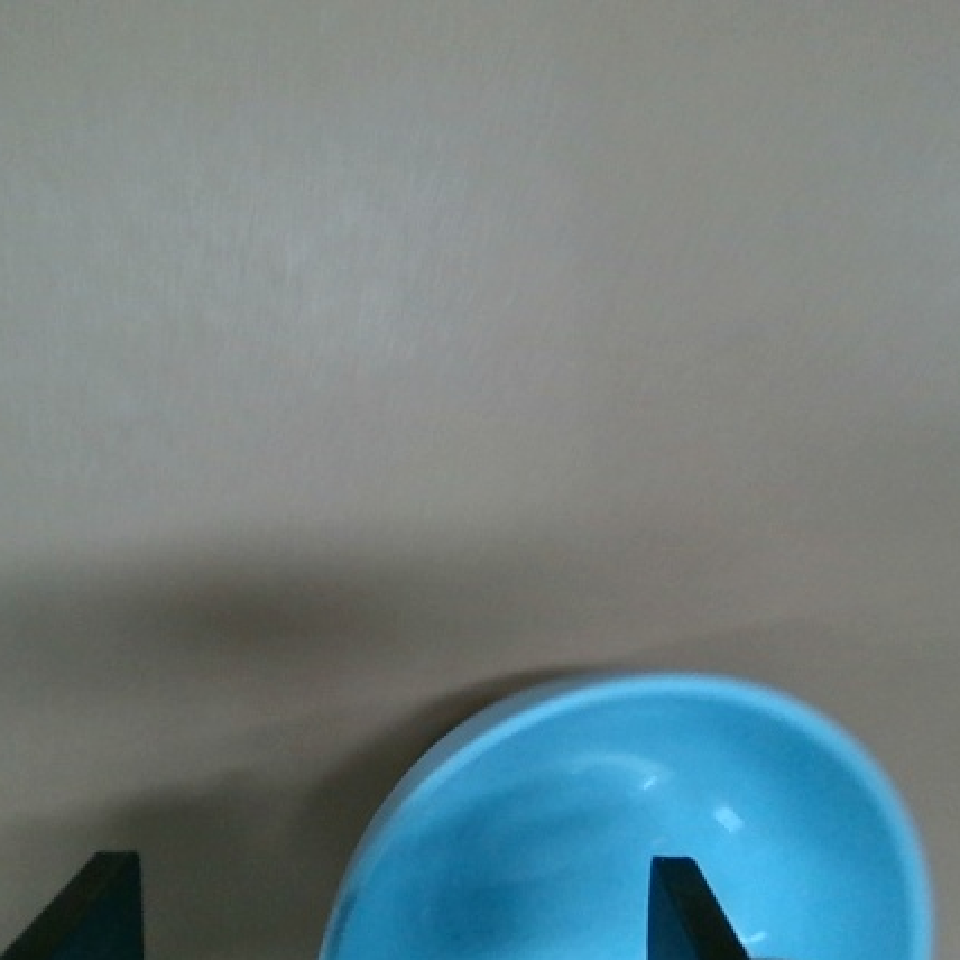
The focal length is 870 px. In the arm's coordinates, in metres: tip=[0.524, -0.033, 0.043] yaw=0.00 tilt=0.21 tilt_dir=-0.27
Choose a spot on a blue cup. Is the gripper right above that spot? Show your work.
Blue cup: pixel (483, 952)
Going straight down, the gripper lands at: (369, 774)
Gap right in the picture: about 0.026 m
Gap up in the picture: about -0.046 m
Picture right, in the arm's axes = (cos(yaw), sin(yaw)) = (cos(0.00), sin(0.00)) = (1.000, 0.000)
Picture up, in the arm's axes = (-sin(yaw), cos(yaw)) = (0.000, 1.000)
Move = gap right * picture right + gap up * picture up = 0.026 * (1.000, 0.000) + (-0.046) * (0.000, 1.000) = (0.026, -0.046) m
Target = tip + move = (0.524, -0.033) + (0.026, -0.046) = (0.550, -0.079) m
Length of the move = sqrt(0.026^2 + (-0.046)^2) = 0.053 m
Lined up (within 0.02 m)? 0.053 >= 0.02, so no
